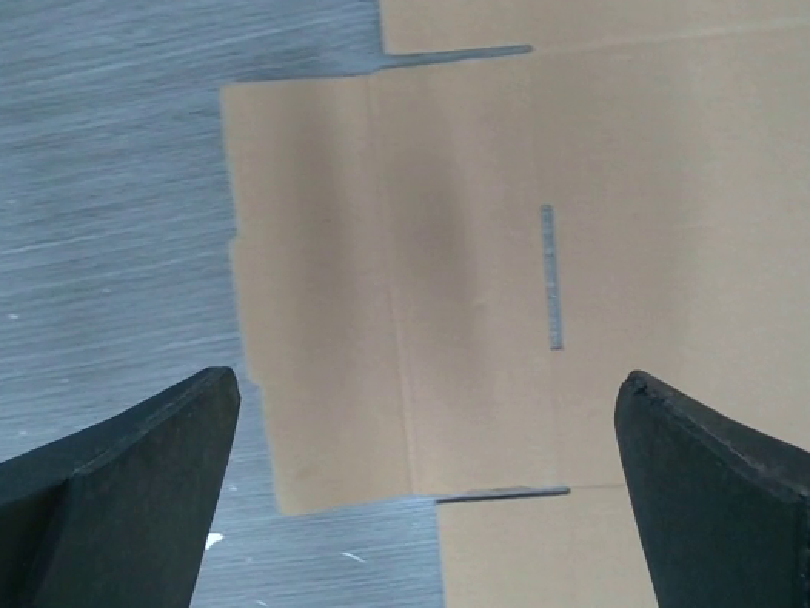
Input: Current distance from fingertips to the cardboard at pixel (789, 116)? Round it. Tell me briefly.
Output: About 20 centimeters.
